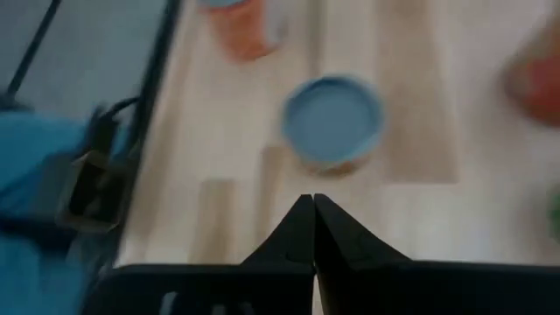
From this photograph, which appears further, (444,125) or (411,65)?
(411,65)

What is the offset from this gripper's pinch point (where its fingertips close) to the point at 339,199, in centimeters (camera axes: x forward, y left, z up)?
(8.5, -2.7, -0.8)

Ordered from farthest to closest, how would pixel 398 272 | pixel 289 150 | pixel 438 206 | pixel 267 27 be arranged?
pixel 267 27
pixel 289 150
pixel 438 206
pixel 398 272

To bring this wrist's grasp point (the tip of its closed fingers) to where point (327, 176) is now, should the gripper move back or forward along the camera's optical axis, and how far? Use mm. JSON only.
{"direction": "forward", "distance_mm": 92}

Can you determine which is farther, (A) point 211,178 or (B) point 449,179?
(A) point 211,178

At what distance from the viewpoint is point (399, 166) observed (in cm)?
19.6

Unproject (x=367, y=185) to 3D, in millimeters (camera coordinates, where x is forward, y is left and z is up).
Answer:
(194, -56, -17)

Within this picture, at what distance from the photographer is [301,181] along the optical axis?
202 mm

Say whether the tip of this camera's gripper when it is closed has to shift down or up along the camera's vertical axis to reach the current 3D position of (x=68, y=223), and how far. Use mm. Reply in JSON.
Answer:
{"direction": "down", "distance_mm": 21}

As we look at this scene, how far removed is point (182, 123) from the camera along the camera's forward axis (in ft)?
0.771

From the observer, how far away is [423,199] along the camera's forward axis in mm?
186

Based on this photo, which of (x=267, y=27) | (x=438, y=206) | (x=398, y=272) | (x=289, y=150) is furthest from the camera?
(x=267, y=27)

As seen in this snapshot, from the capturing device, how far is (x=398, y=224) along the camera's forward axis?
0.182 meters

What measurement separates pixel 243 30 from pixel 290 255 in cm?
20.8

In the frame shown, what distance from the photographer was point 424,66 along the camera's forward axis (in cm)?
22.2

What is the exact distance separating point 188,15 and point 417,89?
225 millimetres

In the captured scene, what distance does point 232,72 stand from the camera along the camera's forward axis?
24.8 cm

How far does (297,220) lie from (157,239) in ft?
0.509

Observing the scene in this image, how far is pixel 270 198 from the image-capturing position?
7.90 inches

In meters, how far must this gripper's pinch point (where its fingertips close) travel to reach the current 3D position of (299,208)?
0.019

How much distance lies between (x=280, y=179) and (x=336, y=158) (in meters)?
0.049

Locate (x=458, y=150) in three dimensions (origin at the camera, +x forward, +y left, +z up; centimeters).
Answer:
(19.4, -11.9, 0.6)

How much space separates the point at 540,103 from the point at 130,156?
299mm

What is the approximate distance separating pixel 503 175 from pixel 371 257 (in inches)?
6.85

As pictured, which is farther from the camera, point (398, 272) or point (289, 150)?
point (289, 150)

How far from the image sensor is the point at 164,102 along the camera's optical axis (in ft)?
0.806

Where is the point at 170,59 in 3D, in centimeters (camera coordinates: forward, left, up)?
(26.4, 10.5, 9.3)
